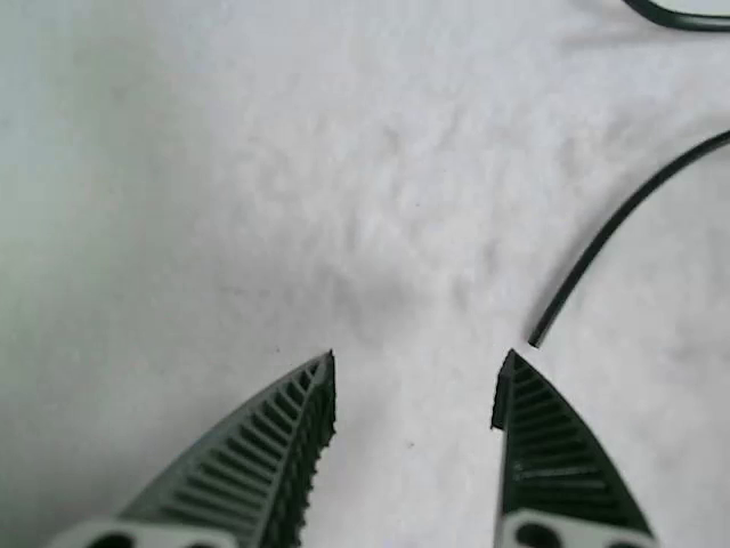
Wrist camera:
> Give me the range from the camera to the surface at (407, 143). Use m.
0.150 meters
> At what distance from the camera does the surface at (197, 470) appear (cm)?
8.8 centimeters
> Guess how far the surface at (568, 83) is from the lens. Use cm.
14.8 centimeters
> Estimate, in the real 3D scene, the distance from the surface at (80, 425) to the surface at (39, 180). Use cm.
7.4 centimeters
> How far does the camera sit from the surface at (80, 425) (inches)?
6.0 inches
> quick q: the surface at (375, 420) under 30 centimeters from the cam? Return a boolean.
true
